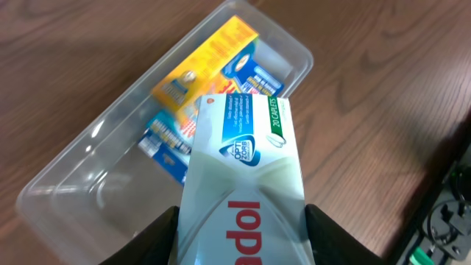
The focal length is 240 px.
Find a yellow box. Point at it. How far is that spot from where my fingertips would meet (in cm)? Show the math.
Where the fingertips would meet: pixel (234, 217), depth: about 9.5 cm
Yellow box: pixel (185, 84), depth: about 26.7 cm
Forward = object depth - fingertip depth = 26.7 - 9.5 = 17.2 cm
Right of the fingertips: about -5.6 cm
Down from the fingertips: about -8.8 cm
Total distance = sqrt(forward^2 + right^2 + down^2) = sqrt(17.2^2 + (-5.6)^2 + (-8.8)^2) = 20.1 cm
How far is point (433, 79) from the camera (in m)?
0.405
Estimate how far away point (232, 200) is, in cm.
8.5
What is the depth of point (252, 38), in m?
0.287
